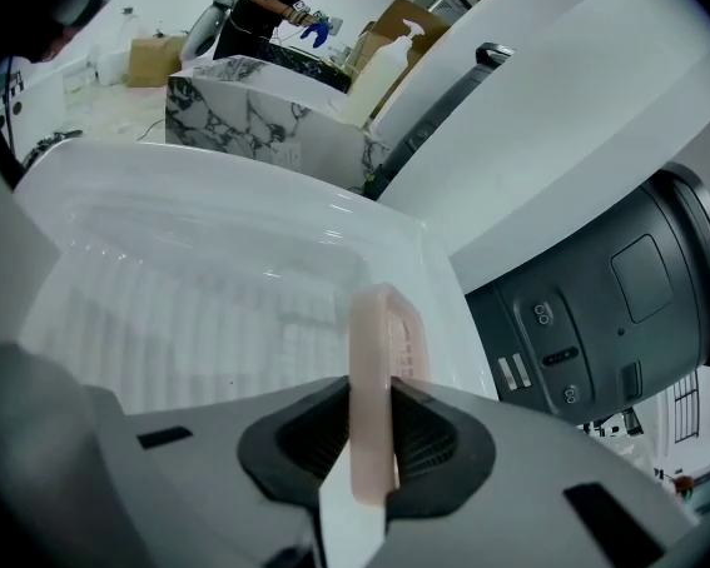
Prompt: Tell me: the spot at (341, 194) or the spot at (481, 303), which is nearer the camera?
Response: Looks like the spot at (341, 194).

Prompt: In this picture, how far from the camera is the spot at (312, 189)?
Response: It's roughly 7.0 inches from the lens.

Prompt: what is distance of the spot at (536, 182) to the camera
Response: 5.3 inches from the camera.

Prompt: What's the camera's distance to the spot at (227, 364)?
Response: 4.9 inches.

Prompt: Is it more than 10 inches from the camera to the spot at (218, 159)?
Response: no

